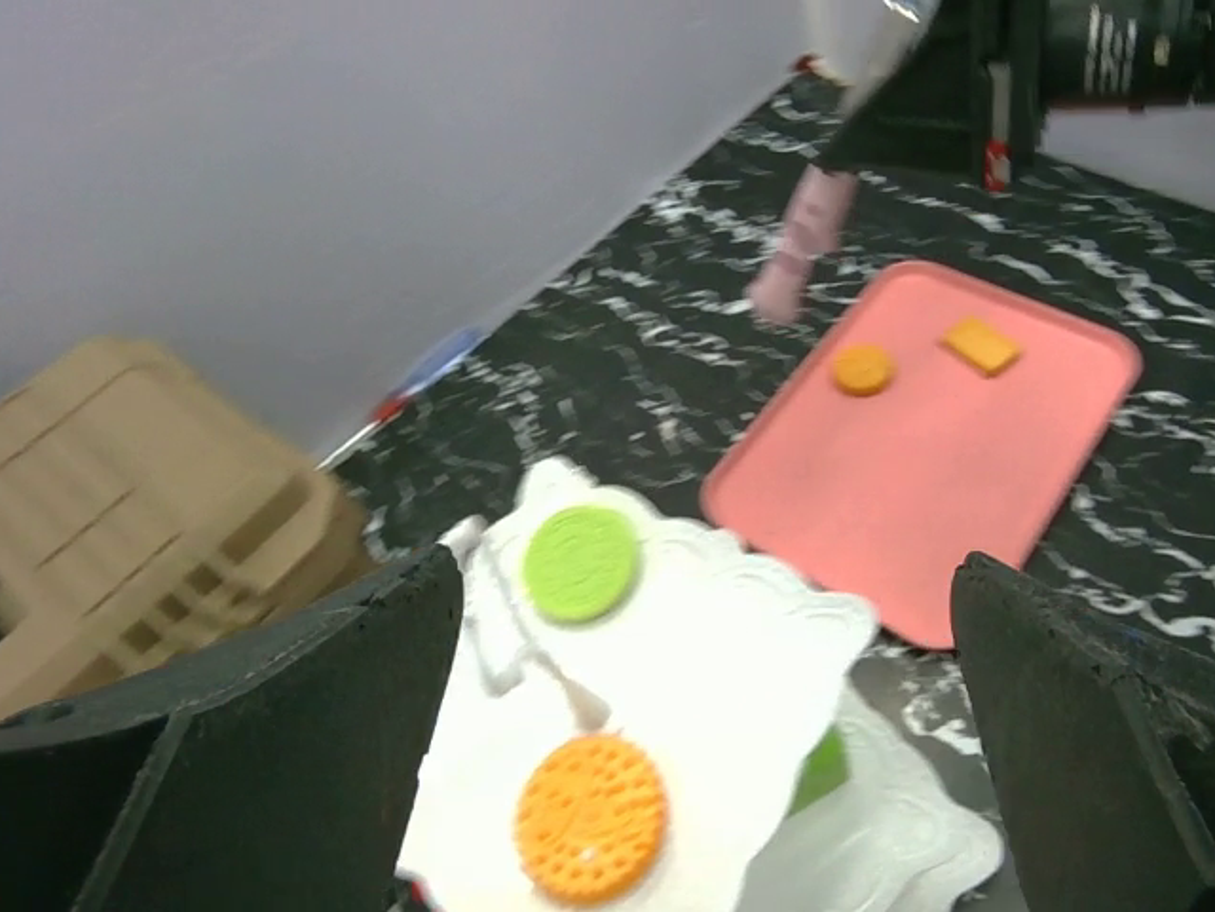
Prompt: The round green pastry at (581, 555) — how wide is it in reality, in centimeters?
Response: 4.4 cm.

Prompt: How much distance lies between the yellow dotted biscuit at (593, 802) and the round green pastry at (581, 555), point to point, in centimeters?
Response: 8.7 cm.

Prompt: Depth comparison between the round green pastry at (581, 555) and the pink tray at (874, 485): which is farther?
Response: The pink tray.

